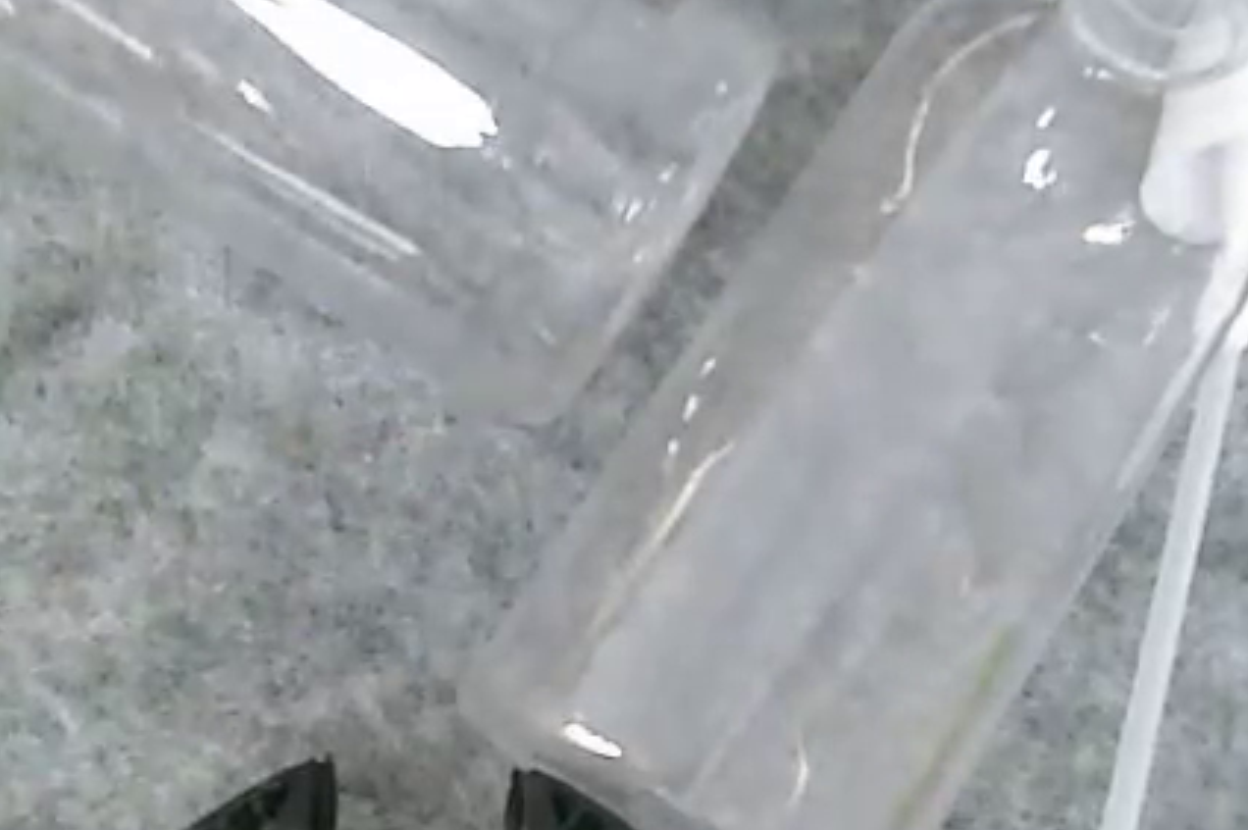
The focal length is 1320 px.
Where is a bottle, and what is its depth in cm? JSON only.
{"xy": [772, 643], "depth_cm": 14.4}
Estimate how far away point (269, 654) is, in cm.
13.6
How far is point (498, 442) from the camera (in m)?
0.141
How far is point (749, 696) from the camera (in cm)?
14.3
